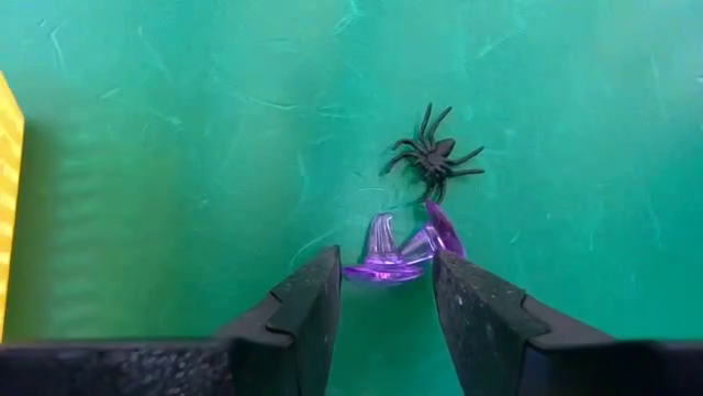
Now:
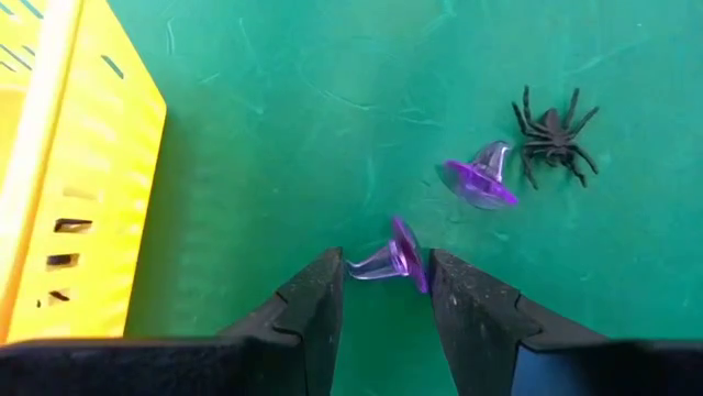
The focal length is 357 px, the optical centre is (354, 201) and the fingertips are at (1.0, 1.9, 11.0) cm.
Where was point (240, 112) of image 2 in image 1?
[151, 123]
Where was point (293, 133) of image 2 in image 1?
[216, 139]
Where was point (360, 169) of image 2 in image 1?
[292, 167]
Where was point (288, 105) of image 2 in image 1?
[206, 110]
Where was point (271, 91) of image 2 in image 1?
[185, 98]
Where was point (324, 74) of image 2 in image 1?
[240, 75]
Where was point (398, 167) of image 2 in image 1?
[328, 162]
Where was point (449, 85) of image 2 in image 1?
[367, 77]
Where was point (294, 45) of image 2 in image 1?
[205, 50]
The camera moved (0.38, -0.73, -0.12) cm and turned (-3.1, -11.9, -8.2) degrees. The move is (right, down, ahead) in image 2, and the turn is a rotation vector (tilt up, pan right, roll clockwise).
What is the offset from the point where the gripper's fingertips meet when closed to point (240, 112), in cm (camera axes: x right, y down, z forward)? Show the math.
In image 1: (151, 123)
Lens distortion: small
Without the rotation = (151, 123) rotated by (3.1, 11.9, 8.2) degrees = (251, 89)
Parallax in y = 89 - 112 = -23 px
Pixels from centre = 89 - 201 = -112 px
Depth = (focal length · move down - pixels from centre · move ahead) / parallax = (357 · (-0.73) - (-112) · (-0.12)) / (-23) = (-260.61 - 13.44) / (-23) = -274.05 / (-23) = 11.9 cm
Right of the camera = (x - centre x) · depth / focal length = (240 - 354) · 11.9 / 357 = -3.8 cm
Down from the camera = (y - centre y) · depth / focal length = (112 - 201) · 11.9 / 357 = -3.0 cm
Offset = (right, down, depth) - fingertips = (-3.8, -3.0, 11.9) - (1.0, 1.9, 11.0) = (-4.8, -4.9, 0.9) cm
Would closing now pinch that exact spot? no
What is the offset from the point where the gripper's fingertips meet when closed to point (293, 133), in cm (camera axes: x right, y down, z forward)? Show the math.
In image 1: (216, 139)
Lens distortion: small
Without the rotation = (216, 139) rotated by (3.1, 11.9, 8.2) degrees = (306, 110)
Parallax in y = 110 - 133 = -23 px
Pixels from centre = 110 - 201 = -91 px
Depth = (focal length · move down - pixels from centre · move ahead) / parallax = (357 · (-0.73) - (-91) · (-0.12)) / (-23) = (-260.61 - 10.92) / (-23) = -271.53 / (-23) = 11.8 cm
Right of the camera = (x - centre x) · depth / focal length = (293 - 354) · 11.8 / 357 = -2.0 cm
Down from the camera = (y - centre y) · depth / focal length = (133 - 201) · 11.8 / 357 = -2.2 cm
Offset = (right, down, depth) - fingertips = (-2.0, -2.2, 11.8) - (1.0, 1.9, 11.0) = (-3.0, -4.1, 0.8) cm
Would closing now pinch that exact spot? no
